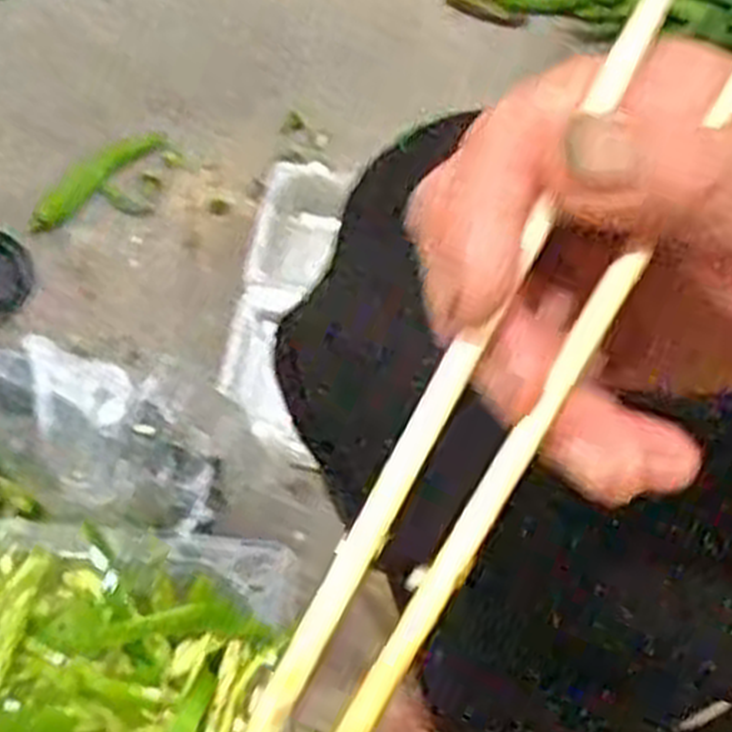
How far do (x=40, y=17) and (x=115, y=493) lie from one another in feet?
2.530

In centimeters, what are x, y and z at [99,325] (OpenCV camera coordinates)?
(-22.1, -3.3, 91.9)

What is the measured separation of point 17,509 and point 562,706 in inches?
14.56

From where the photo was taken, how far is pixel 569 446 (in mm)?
222

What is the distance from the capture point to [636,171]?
214 mm

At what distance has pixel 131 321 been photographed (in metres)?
0.933

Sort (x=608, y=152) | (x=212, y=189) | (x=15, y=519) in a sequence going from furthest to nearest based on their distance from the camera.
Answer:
(x=212, y=189)
(x=15, y=519)
(x=608, y=152)

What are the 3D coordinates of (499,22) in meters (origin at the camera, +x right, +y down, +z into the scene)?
(0.133, -0.344, 1.142)

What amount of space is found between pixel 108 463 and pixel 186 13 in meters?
0.737

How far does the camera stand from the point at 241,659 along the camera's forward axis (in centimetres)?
27.8

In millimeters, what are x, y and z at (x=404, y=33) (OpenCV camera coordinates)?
(39, -337, 1154)

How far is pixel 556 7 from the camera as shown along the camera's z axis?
3.773ft

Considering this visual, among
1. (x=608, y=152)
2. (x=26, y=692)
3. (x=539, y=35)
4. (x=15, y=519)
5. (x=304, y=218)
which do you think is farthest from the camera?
(x=539, y=35)

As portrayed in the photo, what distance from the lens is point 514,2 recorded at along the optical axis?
1148mm

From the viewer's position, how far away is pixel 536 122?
0.217 meters

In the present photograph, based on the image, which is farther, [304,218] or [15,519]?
[304,218]

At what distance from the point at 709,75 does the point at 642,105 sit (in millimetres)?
23

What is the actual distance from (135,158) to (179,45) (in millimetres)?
239

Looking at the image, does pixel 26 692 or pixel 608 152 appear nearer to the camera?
pixel 608 152

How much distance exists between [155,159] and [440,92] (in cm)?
33.3

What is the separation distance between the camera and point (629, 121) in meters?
0.220

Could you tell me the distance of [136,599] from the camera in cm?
28.5

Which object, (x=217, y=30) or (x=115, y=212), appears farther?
(x=217, y=30)
